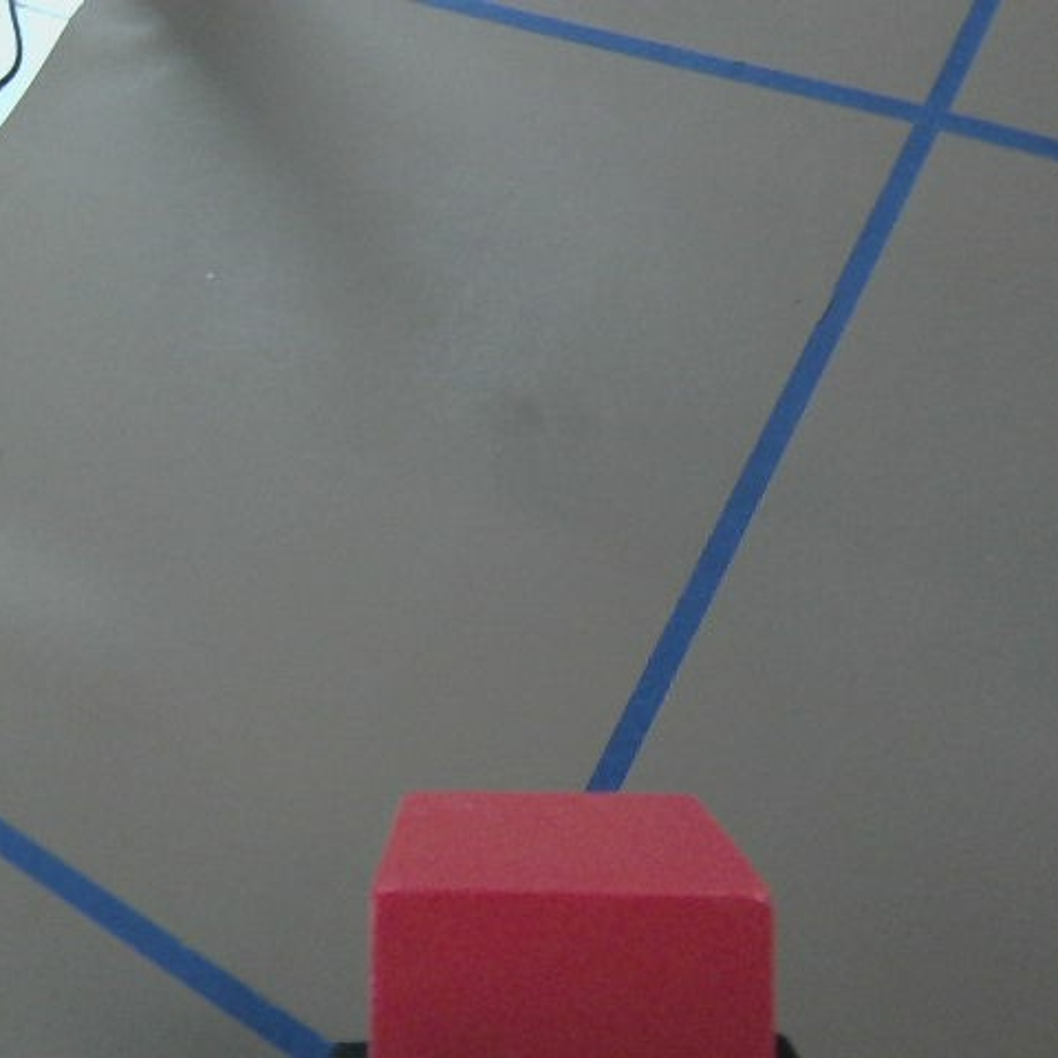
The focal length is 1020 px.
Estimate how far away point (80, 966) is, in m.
0.34
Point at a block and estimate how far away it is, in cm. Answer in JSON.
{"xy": [554, 924], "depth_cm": 9.7}
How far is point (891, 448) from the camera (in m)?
0.35
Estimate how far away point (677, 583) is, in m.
0.35
